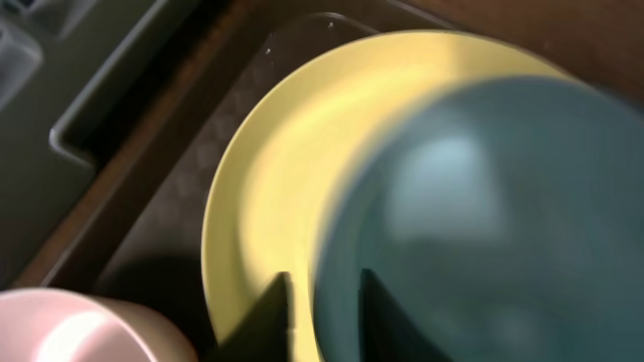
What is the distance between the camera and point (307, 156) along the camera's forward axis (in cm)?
16.1

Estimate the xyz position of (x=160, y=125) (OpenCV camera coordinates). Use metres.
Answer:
(-0.086, -0.029, 0.176)

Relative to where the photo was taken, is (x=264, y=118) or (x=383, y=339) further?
(x=264, y=118)

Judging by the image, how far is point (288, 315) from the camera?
0.09 m

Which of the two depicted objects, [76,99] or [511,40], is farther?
[511,40]

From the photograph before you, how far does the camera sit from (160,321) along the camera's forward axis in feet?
0.48

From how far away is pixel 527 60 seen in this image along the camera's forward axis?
0.14m

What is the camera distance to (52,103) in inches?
5.42

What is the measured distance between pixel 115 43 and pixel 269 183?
3.72 inches

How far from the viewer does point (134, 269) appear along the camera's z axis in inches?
6.30

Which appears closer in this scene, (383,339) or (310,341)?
(383,339)

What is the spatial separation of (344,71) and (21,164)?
0.487 feet

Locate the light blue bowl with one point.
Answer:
(474, 211)

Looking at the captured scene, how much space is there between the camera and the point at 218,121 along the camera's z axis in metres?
0.17

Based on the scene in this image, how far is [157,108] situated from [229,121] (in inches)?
1.68

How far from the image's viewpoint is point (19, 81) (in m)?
0.12

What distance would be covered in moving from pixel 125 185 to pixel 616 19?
0.27 m

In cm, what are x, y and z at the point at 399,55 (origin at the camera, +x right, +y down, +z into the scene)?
(3.8, -5.8, 15.3)
